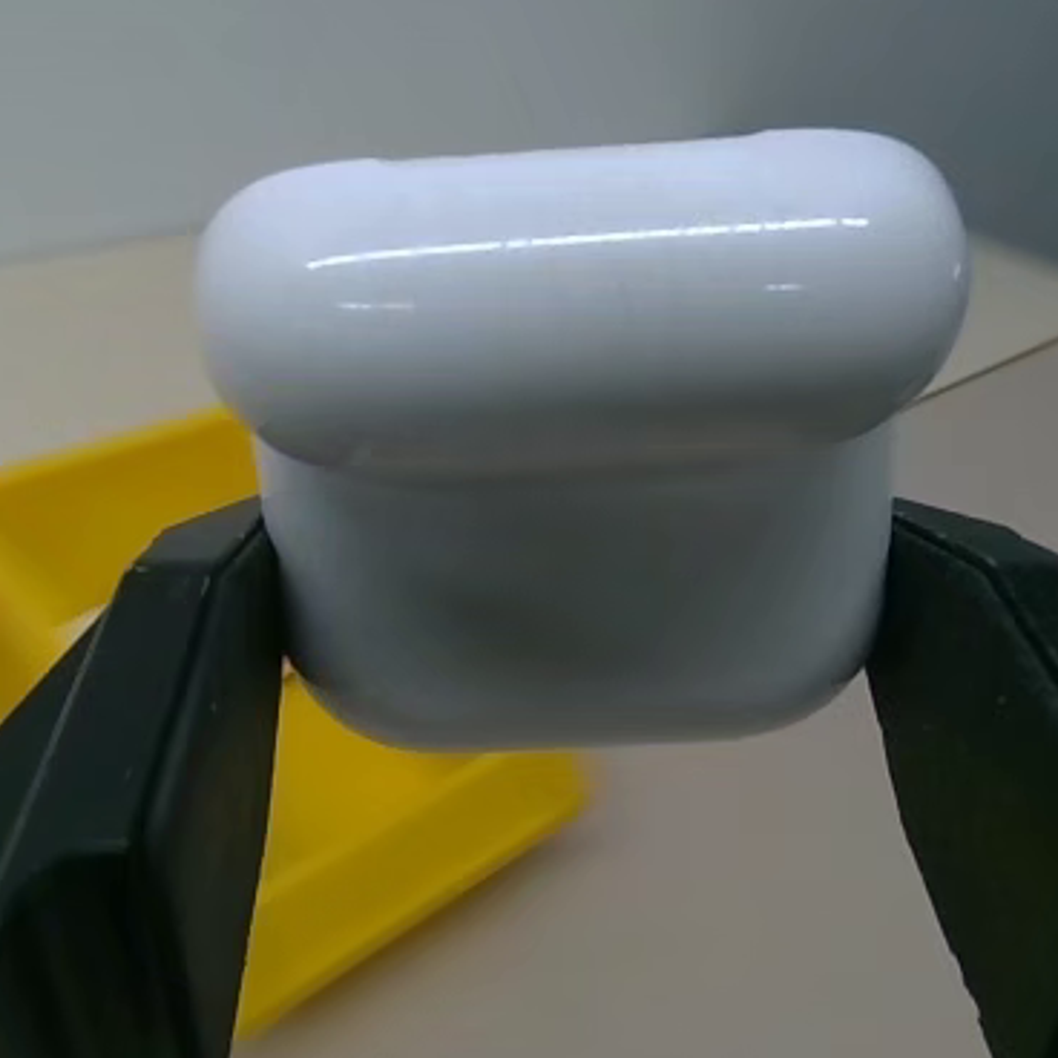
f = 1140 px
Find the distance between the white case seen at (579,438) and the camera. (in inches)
2.9
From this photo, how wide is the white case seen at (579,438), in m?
0.044
